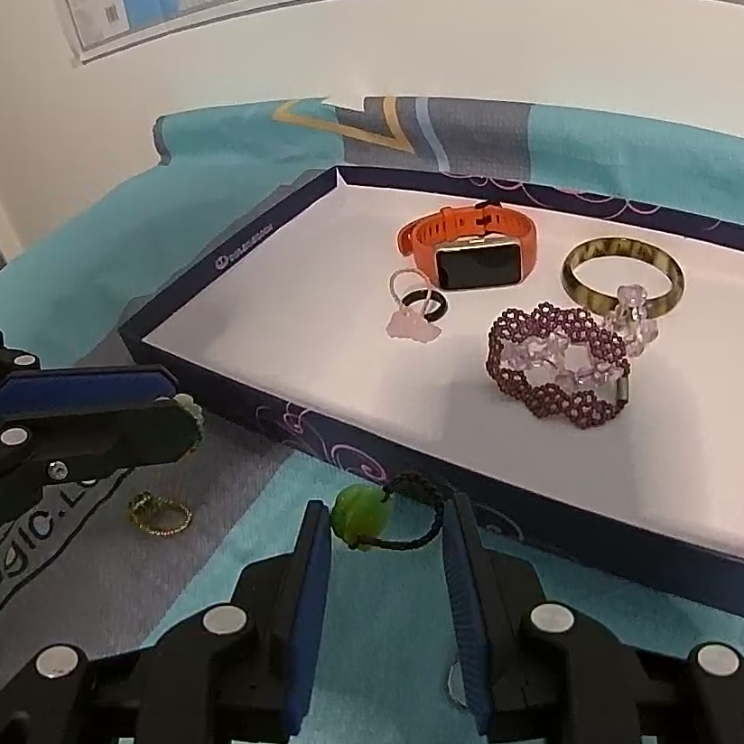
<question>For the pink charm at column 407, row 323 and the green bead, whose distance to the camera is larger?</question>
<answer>The pink charm is deeper.</answer>
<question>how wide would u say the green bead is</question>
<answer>1.3 cm wide.</answer>
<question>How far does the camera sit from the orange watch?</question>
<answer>About 25.3 cm from the camera.</answer>
